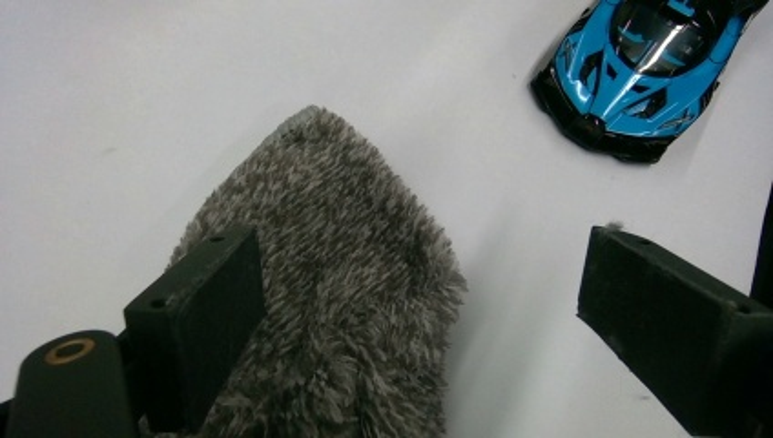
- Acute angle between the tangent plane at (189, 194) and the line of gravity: 90 degrees
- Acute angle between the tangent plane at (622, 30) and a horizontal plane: 8 degrees
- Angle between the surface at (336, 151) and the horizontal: 19 degrees
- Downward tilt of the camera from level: 68 degrees
